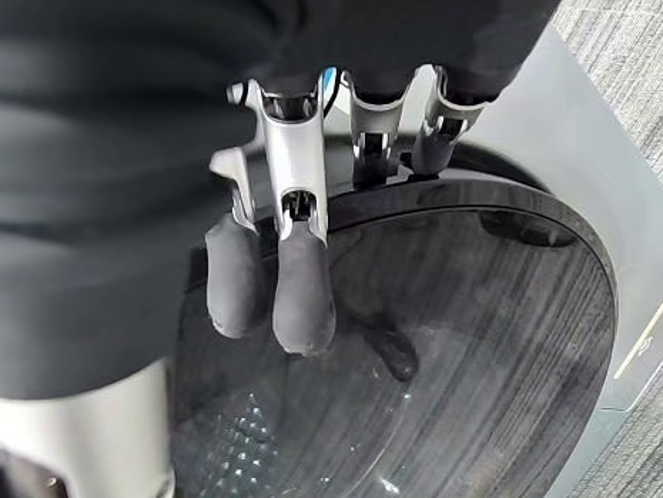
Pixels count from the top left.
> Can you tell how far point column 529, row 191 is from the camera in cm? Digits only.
18
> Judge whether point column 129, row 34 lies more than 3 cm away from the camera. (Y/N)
Y.
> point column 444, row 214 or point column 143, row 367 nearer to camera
point column 143, row 367
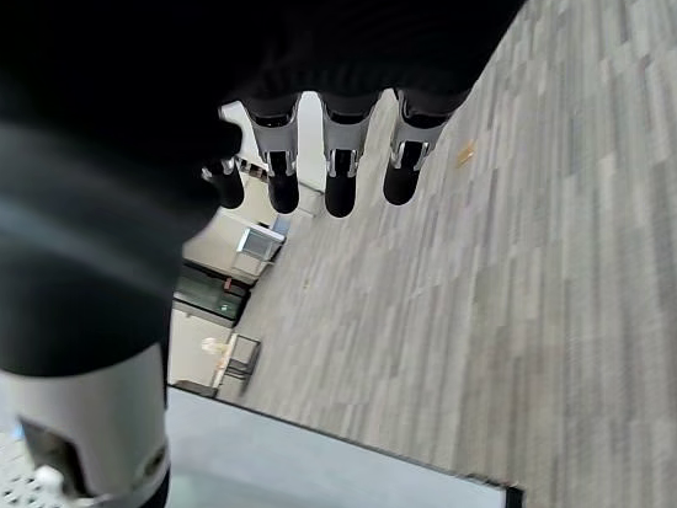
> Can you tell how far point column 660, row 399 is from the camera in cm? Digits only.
68
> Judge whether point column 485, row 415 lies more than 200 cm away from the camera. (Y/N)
N.
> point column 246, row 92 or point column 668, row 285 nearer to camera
point column 246, row 92
